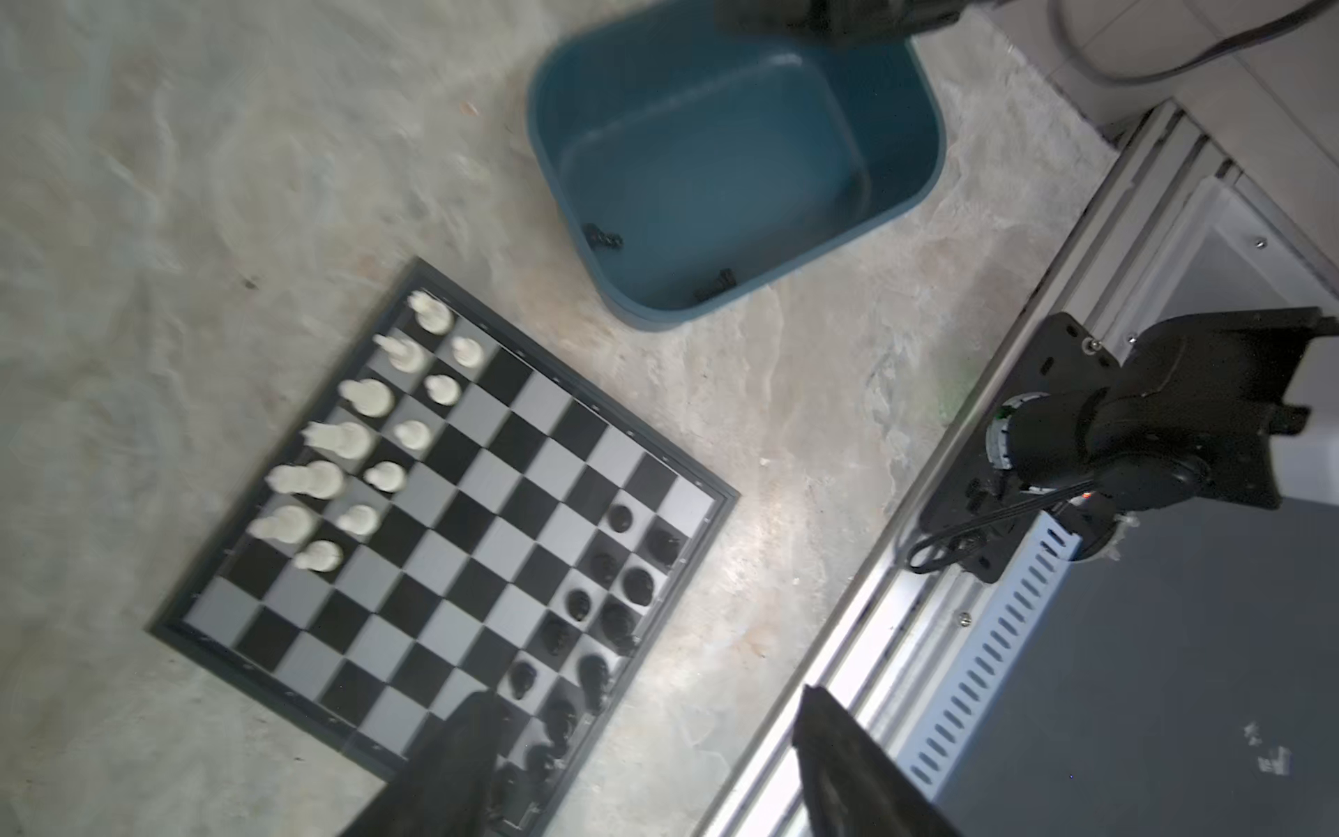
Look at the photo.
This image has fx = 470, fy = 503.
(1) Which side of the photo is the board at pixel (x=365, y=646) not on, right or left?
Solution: right
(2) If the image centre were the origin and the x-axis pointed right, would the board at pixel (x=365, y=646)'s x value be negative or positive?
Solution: negative
